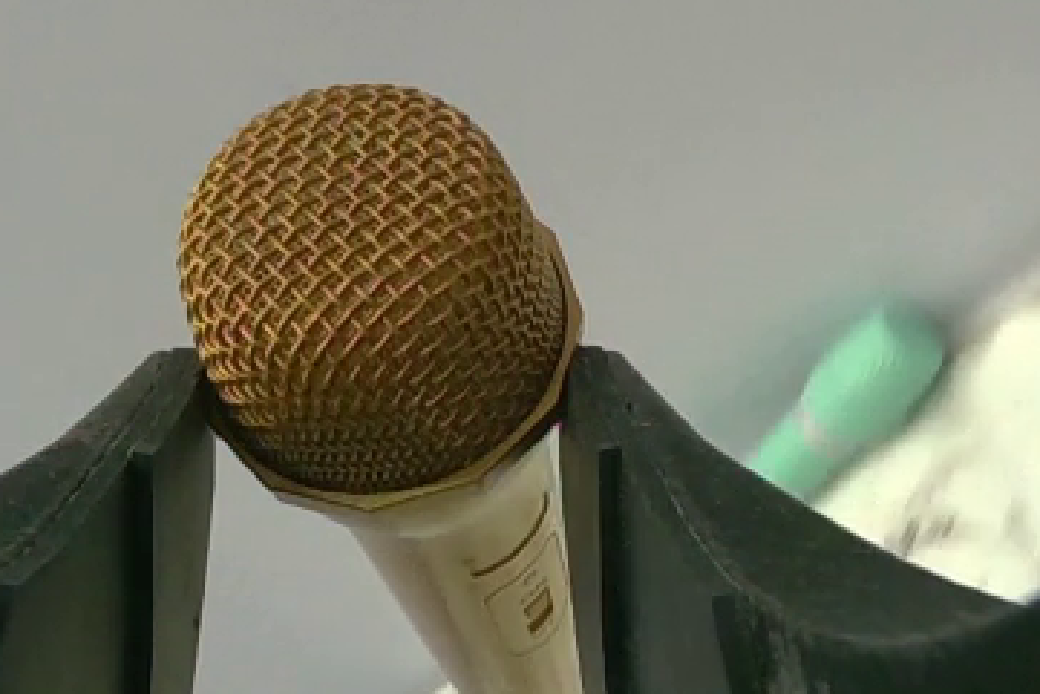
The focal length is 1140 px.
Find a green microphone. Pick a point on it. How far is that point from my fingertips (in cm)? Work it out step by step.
Where the fingertips would meet: pixel (396, 383), depth ≈ 14.9 cm
Green microphone: pixel (868, 387), depth ≈ 51.5 cm
Ahead = object depth - fingertip depth = 51.5 - 14.9 = 36.6 cm
Right of the fingertips ≈ 20.1 cm
Down from the fingertips ≈ 5.1 cm
Distance = √(ahead² + right² + down²) = √(36.6² + 20.1² + 5.1²) = 42.1 cm
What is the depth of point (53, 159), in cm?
46.2
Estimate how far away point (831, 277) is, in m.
0.510
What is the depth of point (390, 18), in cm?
40.5
